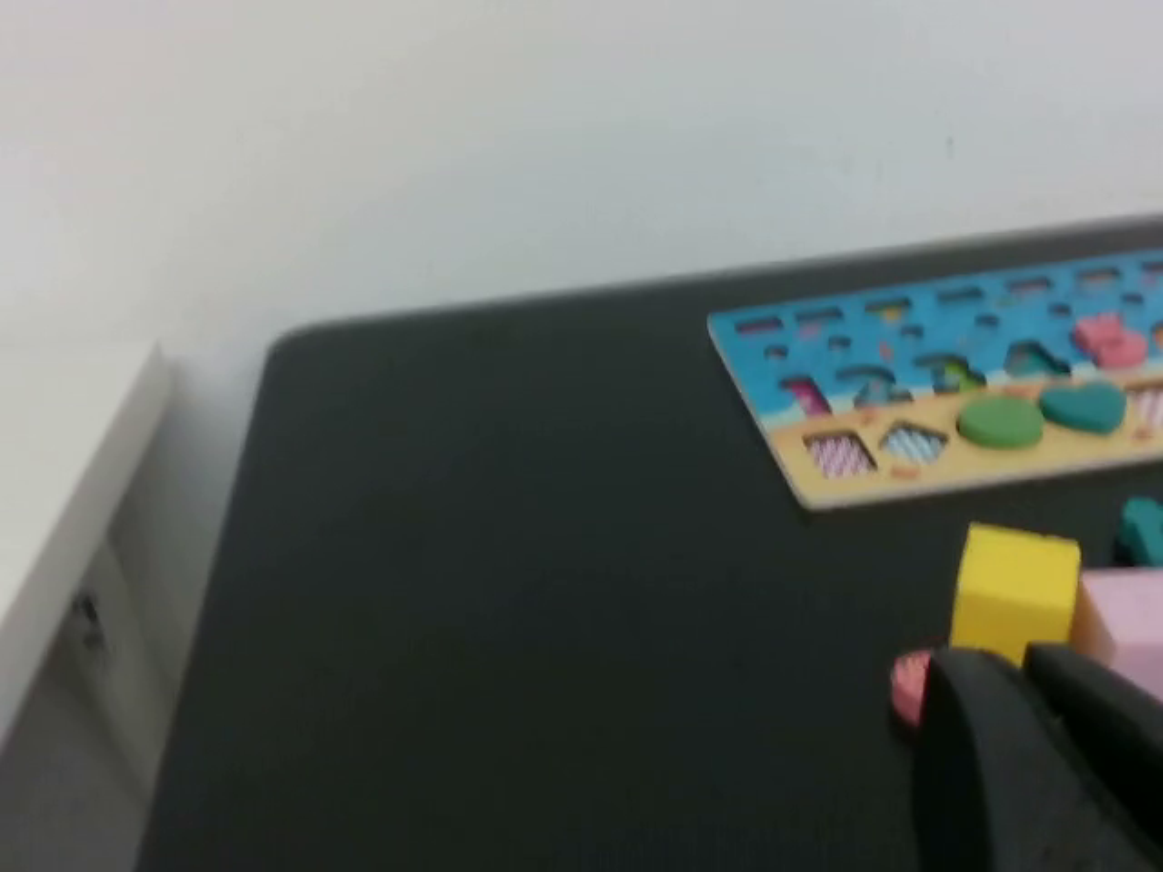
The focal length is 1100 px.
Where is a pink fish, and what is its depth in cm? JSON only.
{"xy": [909, 683], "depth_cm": 37.7}
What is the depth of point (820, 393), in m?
0.563
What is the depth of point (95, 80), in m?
0.600
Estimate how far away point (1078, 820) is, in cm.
7.9
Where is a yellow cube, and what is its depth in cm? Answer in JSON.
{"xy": [1016, 585], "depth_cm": 37.5}
